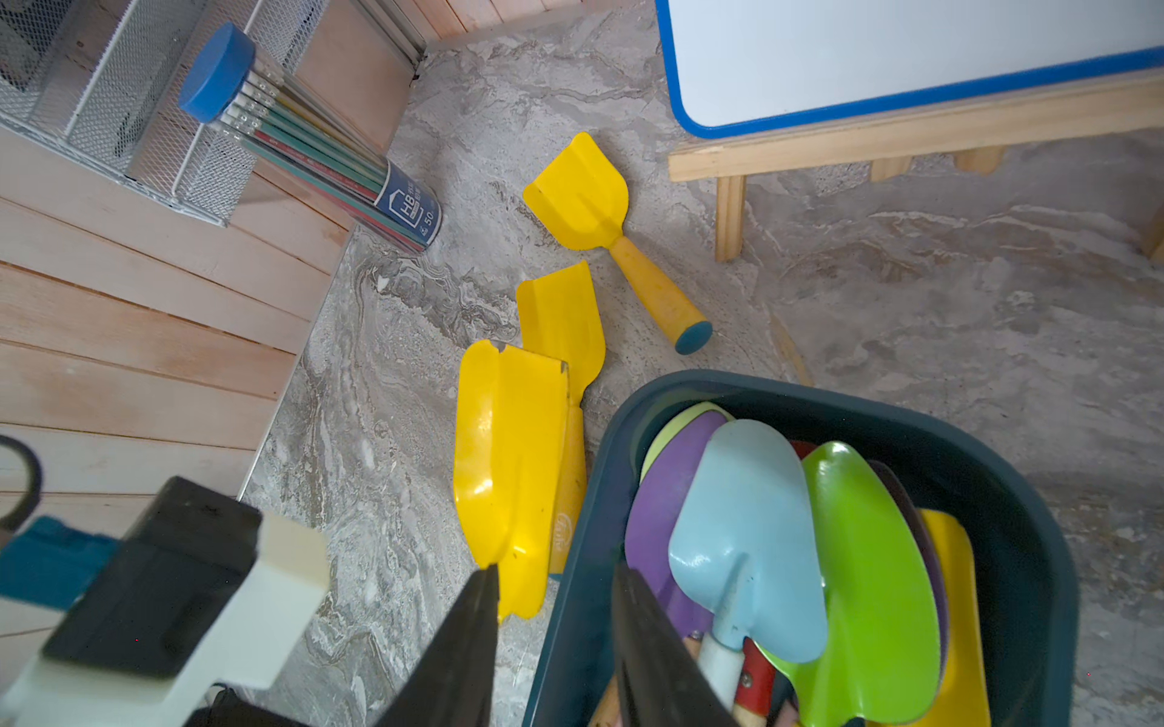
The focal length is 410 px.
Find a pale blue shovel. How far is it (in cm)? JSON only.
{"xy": [741, 554], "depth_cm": 18.6}
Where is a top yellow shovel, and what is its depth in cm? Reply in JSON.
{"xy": [579, 198], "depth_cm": 34.2}
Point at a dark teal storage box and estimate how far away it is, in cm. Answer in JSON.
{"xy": [955, 478], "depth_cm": 16.5}
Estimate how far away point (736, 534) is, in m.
0.19
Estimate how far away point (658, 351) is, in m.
0.28
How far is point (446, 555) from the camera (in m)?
0.33
